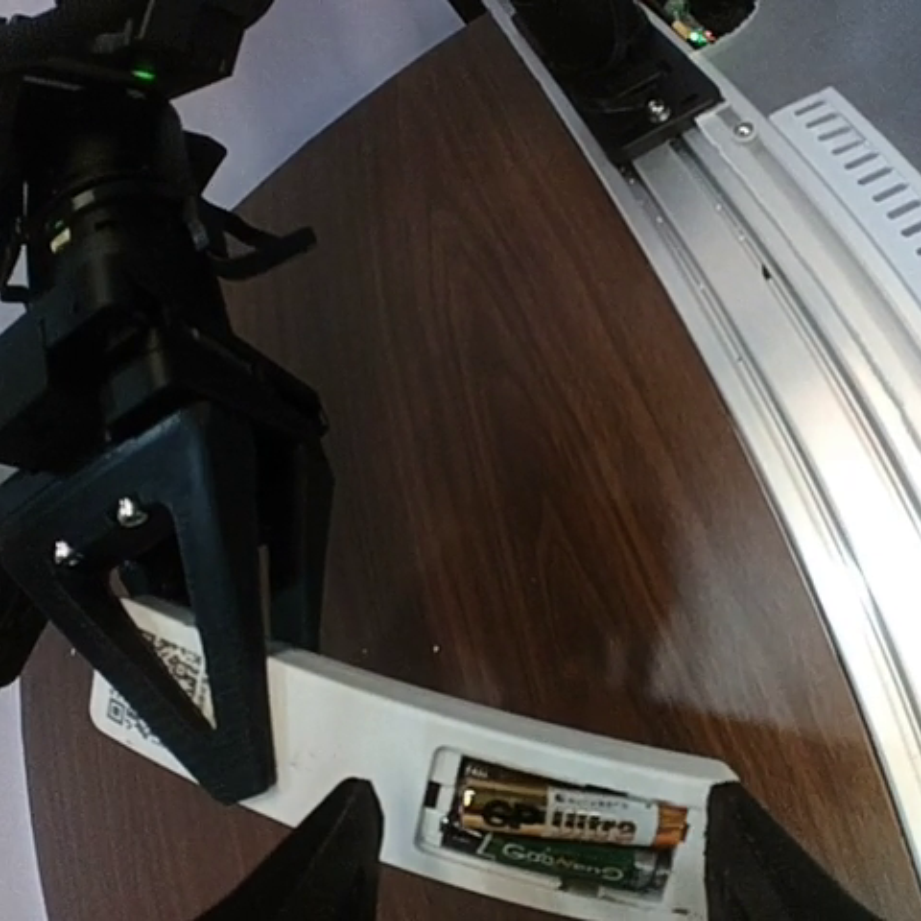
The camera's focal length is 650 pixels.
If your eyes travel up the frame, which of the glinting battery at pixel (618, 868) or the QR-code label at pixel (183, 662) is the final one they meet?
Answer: The QR-code label.
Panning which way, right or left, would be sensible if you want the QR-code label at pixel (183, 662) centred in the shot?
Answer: Left.
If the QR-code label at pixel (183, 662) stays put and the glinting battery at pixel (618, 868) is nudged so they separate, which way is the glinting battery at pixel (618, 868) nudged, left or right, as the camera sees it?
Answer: Right.
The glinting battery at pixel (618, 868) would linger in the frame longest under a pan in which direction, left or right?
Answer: Right.
